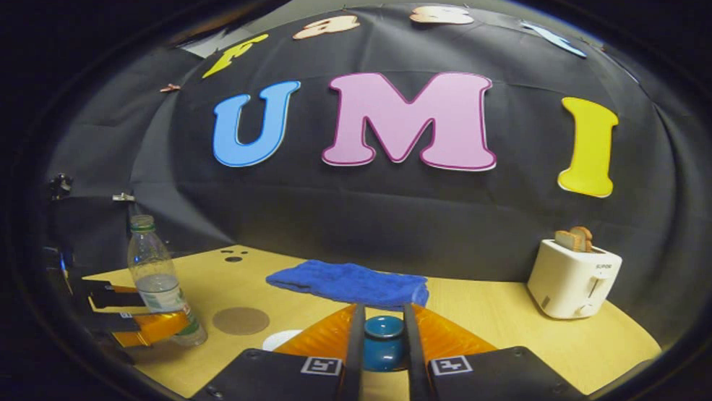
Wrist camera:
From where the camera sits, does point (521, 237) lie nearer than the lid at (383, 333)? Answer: No.
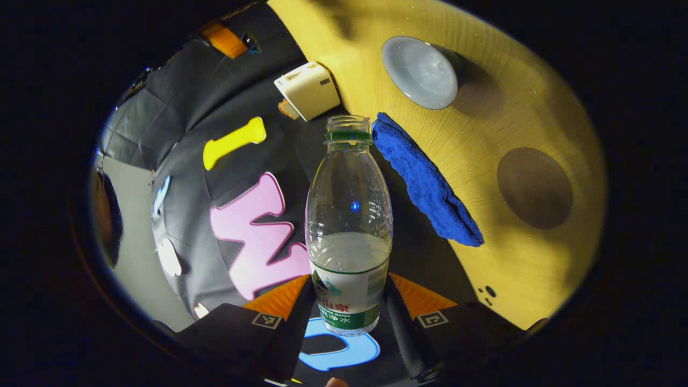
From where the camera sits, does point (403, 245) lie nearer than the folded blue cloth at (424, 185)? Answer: No.
